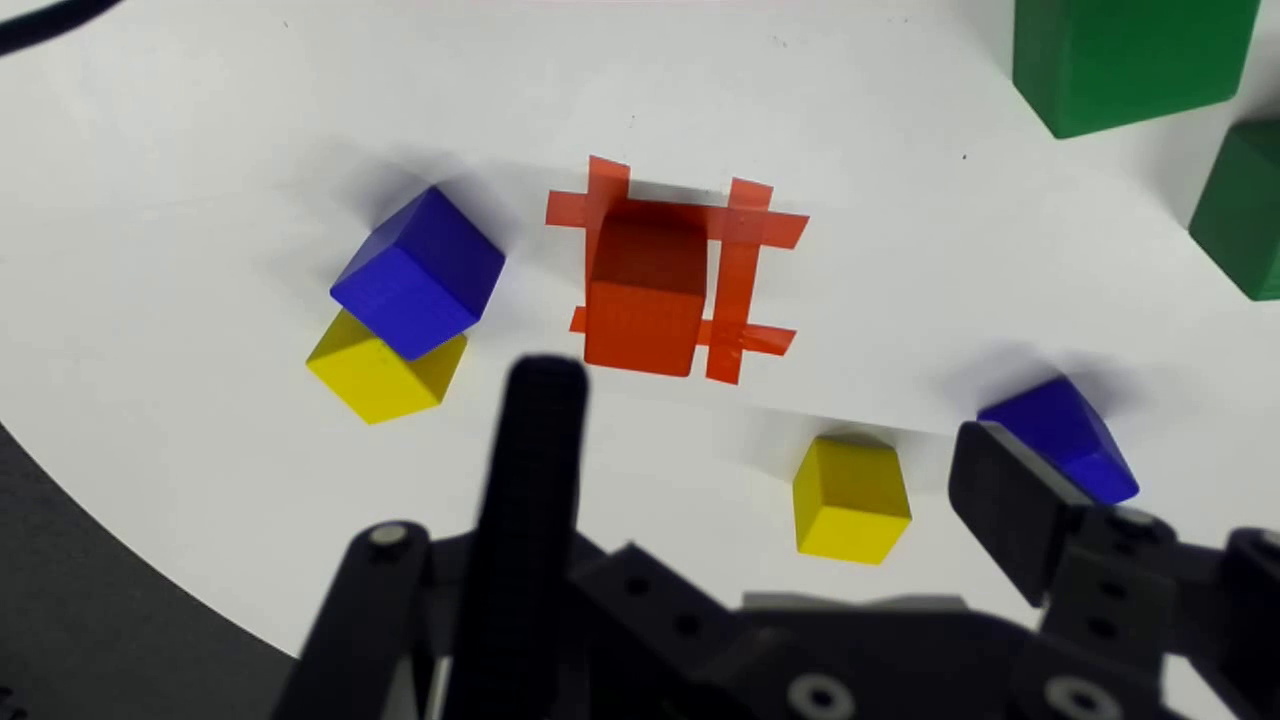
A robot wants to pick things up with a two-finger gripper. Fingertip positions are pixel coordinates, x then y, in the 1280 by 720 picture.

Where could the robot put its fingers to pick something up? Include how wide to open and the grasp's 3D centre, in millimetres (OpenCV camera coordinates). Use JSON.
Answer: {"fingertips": [[310, 301], [484, 351]], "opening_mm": 90, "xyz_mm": [-119, -17, 352]}

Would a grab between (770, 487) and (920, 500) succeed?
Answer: Yes

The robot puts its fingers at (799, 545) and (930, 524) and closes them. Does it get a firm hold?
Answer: No

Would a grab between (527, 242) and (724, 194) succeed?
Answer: No

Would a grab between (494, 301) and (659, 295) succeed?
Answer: No

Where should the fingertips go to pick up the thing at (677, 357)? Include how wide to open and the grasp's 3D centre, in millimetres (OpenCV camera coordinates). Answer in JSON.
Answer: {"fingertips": [[573, 280], [722, 302]], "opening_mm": 69, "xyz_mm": [8, -31, 315]}

